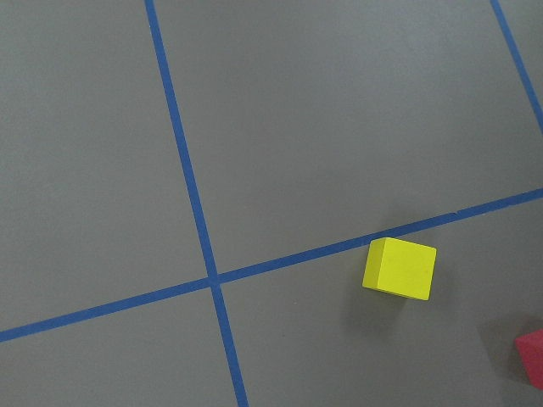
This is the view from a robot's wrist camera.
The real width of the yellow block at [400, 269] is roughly 6.3 cm.
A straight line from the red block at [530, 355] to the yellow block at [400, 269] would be 16.8 cm long.
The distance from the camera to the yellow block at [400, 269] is 36.4 cm.
